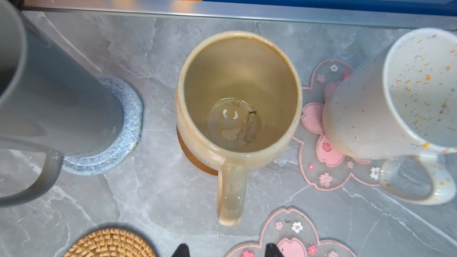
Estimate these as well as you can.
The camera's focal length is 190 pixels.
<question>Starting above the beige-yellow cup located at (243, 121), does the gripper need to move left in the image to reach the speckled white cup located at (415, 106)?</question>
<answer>no</answer>
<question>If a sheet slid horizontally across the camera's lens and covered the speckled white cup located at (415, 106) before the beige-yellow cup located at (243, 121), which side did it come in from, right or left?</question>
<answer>right</answer>
